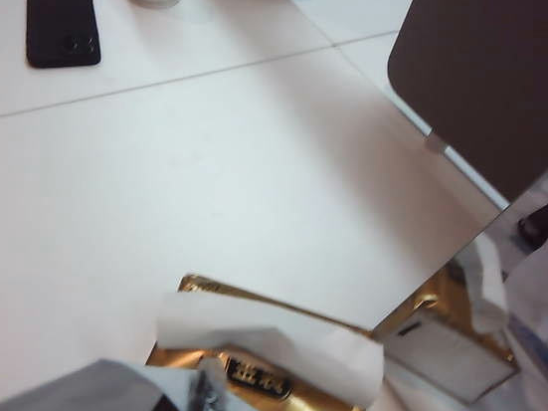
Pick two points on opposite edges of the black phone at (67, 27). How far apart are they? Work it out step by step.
Real size: about 8.0 cm
Edge pixels: (26, 27), (96, 27)
Size in pixels = 96 - 26 = 70 px
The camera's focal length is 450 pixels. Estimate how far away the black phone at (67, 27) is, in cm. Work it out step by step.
Depth = focal length * real size / size in pixels = 450 * 8.0 / 70 = 51.4 cm
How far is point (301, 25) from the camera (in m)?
0.620
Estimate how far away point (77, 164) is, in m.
0.431
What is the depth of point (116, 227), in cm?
39.3
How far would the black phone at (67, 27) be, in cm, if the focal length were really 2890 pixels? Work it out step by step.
Depth = focal length * real size / size in pixels = 2890 * 8.0 / 70 = 330.3 cm
